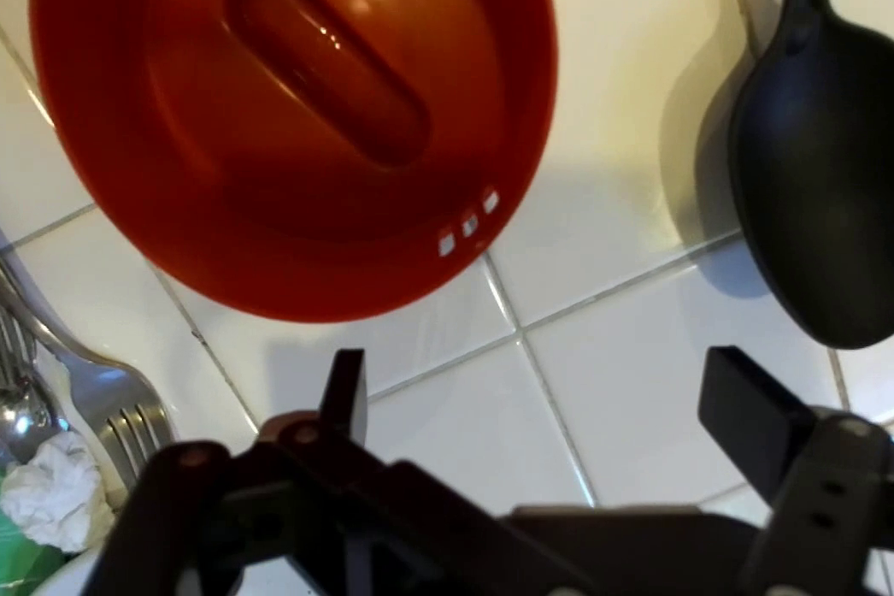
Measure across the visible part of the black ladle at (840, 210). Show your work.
Actual span ≈ 10.7 cm
Opposite edges: (840, 17), (840, 349)
Span in pixels = 349 − 17 = 332 px
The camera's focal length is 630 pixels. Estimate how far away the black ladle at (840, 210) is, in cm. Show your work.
Depth = focal length × actual span ÷ span in pixels = 630 × 10.7 ÷ 332 = 20.3 cm
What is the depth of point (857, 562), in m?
0.075
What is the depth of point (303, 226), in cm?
22.3
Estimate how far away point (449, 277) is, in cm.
19.6
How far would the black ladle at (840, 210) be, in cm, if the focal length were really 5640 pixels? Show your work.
Depth = focal length × actual span ÷ span in pixels = 5640 × 10.7 ÷ 332 = 181.8 cm
